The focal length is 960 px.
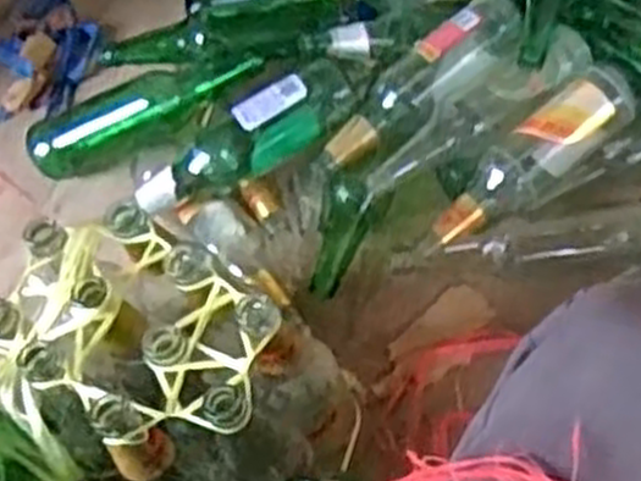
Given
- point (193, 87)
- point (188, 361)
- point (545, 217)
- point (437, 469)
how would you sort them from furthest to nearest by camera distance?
point (193, 87)
point (545, 217)
point (188, 361)
point (437, 469)

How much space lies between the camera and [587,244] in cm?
87.2

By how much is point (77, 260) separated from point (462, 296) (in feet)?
1.220

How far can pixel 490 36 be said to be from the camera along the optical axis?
0.954 metres

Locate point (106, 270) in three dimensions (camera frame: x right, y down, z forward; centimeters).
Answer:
(-15.1, 2.2, 74.1)

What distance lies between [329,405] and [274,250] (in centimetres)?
24.3

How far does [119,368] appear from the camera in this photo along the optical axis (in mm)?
796

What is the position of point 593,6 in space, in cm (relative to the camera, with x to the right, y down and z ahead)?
(27.9, -24.1, 95.4)

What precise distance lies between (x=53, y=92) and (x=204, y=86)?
21.3 cm

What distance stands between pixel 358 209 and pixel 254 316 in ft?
0.982

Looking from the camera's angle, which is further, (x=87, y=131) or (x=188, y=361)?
(x=87, y=131)

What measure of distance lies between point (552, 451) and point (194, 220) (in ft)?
2.148

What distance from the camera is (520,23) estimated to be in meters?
0.951

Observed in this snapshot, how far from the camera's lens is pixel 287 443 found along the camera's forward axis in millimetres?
701

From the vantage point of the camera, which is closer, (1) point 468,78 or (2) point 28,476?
(2) point 28,476

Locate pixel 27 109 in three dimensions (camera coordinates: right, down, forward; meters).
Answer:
(-0.314, -0.144, 1.138)

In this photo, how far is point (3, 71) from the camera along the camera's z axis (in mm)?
1154

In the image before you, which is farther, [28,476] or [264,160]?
[264,160]

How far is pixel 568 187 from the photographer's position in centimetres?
91.8

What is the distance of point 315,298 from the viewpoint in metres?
0.949

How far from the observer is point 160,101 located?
1024mm

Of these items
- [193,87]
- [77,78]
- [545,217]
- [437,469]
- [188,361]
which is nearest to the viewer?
[437,469]

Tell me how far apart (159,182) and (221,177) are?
0.065 meters
